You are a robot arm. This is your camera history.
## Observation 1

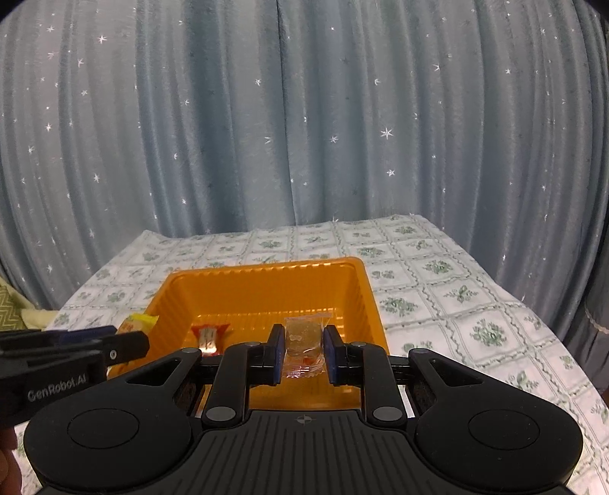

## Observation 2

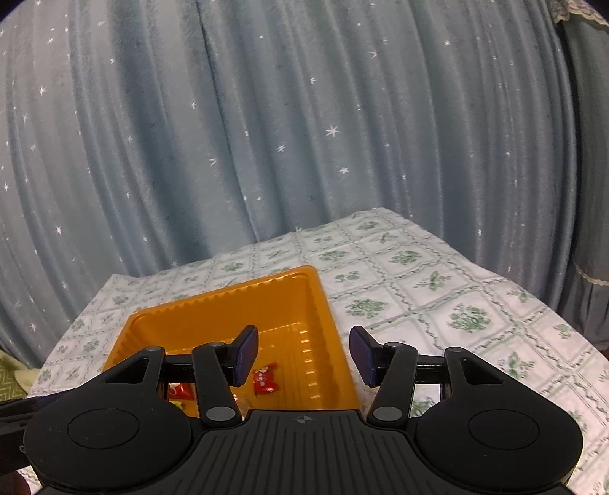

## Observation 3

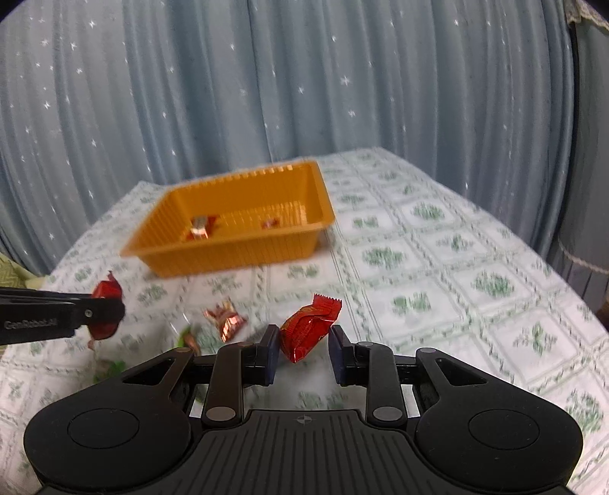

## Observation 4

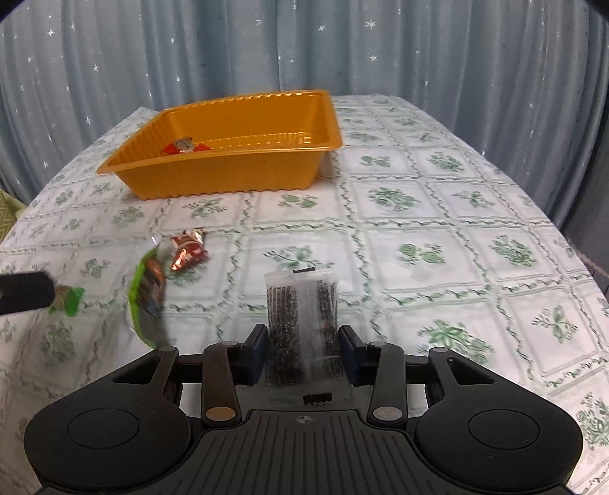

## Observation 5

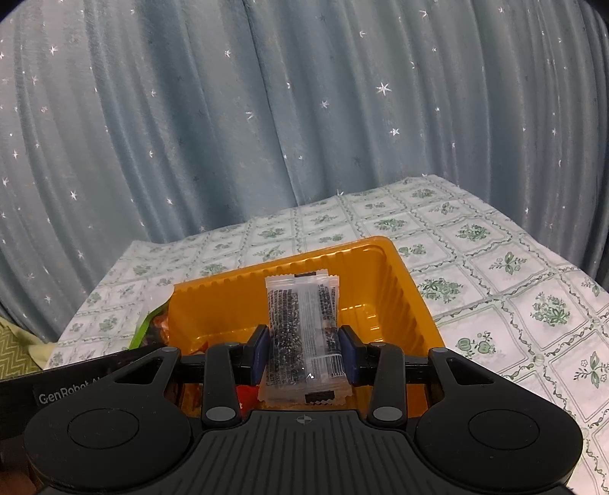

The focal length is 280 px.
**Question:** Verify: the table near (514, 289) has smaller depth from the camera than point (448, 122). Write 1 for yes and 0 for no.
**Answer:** 1

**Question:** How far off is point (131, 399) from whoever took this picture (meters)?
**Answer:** 0.055 m.

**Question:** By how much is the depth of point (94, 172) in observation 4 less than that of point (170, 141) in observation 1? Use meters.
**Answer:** 0.246 m.

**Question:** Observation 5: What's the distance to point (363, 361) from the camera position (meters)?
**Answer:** 0.094 m.

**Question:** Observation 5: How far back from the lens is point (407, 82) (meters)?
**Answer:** 0.498 m.

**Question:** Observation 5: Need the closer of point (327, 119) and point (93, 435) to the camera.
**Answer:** Point (93, 435).

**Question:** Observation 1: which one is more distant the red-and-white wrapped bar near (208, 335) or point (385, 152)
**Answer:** Point (385, 152).

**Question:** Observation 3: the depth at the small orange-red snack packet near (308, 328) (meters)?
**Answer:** 0.142 m.

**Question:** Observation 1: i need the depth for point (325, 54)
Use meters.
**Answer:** 0.573 m.

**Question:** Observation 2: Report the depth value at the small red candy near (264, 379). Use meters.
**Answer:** 0.278 m.

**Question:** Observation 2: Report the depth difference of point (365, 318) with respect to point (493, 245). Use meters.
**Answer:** -0.593 m.

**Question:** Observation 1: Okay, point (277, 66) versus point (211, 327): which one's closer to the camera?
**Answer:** Point (211, 327).

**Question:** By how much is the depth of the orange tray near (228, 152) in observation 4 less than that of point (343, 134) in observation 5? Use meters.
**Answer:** 0.368 m.

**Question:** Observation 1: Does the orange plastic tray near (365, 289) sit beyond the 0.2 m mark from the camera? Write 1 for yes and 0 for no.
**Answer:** 1

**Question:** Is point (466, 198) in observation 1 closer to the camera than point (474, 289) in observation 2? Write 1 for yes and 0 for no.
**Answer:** 0

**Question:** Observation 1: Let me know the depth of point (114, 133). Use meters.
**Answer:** 0.602 m.

